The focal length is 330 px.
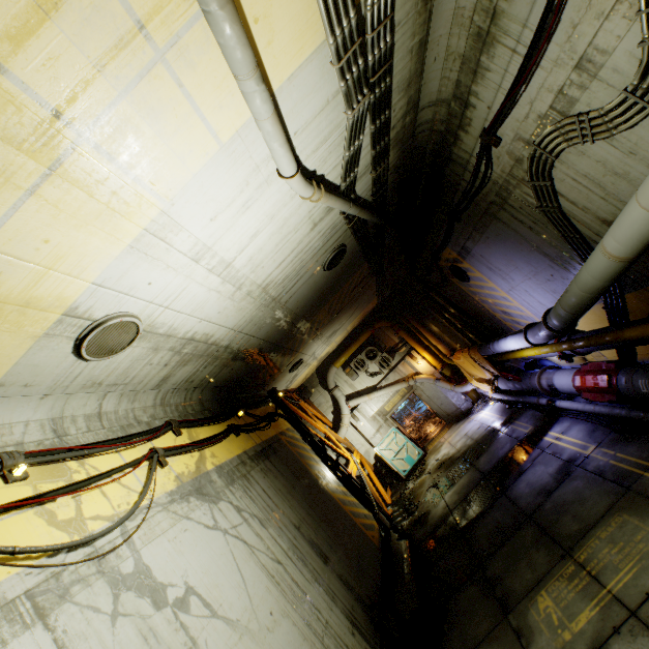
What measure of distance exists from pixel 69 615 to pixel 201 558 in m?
1.82

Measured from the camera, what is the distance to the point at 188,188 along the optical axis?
369 centimetres

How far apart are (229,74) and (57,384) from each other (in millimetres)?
4255

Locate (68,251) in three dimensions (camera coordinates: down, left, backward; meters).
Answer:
(-0.70, 2.45, -3.16)

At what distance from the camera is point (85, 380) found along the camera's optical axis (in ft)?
15.4

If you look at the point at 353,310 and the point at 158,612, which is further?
the point at 353,310

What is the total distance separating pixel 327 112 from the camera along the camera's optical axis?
4.47m

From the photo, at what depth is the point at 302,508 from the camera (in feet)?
26.4

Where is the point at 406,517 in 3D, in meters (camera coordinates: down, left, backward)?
(7.23, -3.07, -12.43)

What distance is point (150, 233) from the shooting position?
12.2 feet

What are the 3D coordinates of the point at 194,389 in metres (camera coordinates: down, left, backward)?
(1.54, 3.08, -7.80)

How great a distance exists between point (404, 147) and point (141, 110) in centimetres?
562

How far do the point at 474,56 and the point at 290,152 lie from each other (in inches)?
139

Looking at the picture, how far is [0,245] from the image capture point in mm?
2703

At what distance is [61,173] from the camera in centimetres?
266

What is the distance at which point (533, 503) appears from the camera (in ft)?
24.0

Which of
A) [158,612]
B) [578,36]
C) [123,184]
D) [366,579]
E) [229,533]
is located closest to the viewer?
[123,184]

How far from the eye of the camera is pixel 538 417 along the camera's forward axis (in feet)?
33.5

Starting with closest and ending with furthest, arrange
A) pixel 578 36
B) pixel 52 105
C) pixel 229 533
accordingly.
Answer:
pixel 52 105
pixel 578 36
pixel 229 533

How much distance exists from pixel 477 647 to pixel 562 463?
4.17 metres

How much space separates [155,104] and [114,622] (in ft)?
16.1

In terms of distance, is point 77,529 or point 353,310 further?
point 353,310

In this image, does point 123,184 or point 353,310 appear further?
point 353,310
